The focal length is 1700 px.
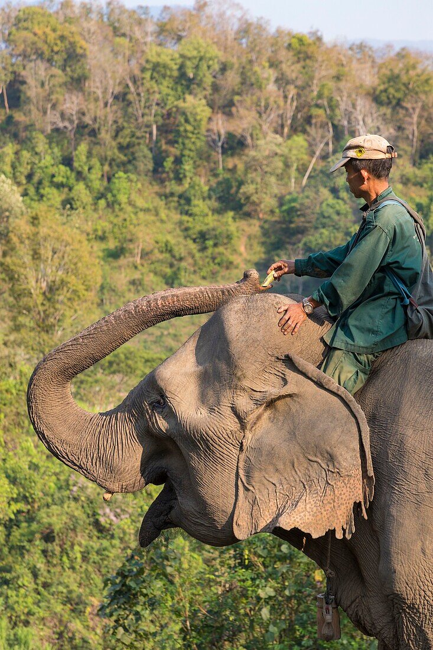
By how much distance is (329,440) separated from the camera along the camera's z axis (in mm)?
5016

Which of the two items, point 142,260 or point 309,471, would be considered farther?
point 142,260

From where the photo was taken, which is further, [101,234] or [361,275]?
[101,234]

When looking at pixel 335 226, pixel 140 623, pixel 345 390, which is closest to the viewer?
pixel 345 390

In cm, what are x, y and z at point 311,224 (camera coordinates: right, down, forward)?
(428, -453, 7712)

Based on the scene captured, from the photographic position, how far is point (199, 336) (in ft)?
18.9

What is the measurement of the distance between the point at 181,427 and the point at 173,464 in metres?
0.31

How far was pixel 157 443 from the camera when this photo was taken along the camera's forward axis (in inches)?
234

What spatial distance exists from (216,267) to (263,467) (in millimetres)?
72845

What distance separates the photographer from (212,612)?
10.7 m

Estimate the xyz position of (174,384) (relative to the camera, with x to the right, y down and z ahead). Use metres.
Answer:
(-0.14, 0.20, 5.60)

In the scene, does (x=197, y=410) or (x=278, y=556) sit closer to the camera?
(x=197, y=410)

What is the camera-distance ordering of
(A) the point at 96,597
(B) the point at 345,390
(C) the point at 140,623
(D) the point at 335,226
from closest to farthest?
1. (B) the point at 345,390
2. (C) the point at 140,623
3. (A) the point at 96,597
4. (D) the point at 335,226

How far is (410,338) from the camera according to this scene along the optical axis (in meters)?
5.28

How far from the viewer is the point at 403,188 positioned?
78.6 m

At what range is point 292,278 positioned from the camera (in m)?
69.9

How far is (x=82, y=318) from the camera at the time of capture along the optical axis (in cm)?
4875

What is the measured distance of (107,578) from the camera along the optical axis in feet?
36.4

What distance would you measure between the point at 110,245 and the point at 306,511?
72984 millimetres

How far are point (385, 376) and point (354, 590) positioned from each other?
758 mm

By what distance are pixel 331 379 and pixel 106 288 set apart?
66.5m

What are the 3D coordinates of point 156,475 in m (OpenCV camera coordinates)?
(-0.21, 0.53, 5.94)

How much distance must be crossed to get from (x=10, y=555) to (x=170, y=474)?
14942 mm
